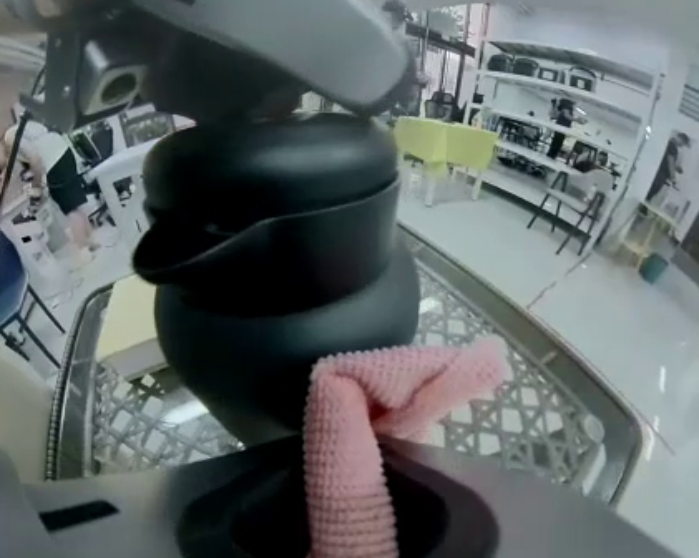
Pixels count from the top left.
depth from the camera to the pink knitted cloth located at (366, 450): 6.8 centimeters.
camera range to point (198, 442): 18.8 centimeters.
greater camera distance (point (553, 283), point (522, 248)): Point (522, 248).
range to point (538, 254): 180.7 centimeters.
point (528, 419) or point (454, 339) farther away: Point (454, 339).
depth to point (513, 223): 225.7 centimeters.
